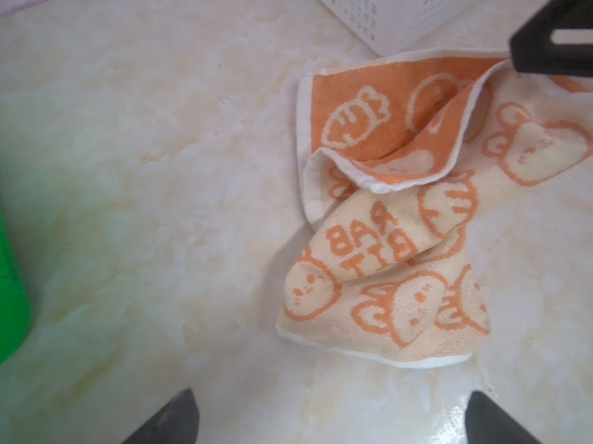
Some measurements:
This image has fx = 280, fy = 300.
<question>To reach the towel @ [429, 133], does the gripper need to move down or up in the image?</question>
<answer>up</answer>
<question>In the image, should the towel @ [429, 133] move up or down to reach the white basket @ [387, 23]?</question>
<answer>up</answer>
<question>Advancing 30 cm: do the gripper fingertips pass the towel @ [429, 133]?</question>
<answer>yes</answer>
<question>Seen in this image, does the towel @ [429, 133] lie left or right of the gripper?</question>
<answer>right</answer>
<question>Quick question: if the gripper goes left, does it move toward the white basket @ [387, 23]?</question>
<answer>no</answer>
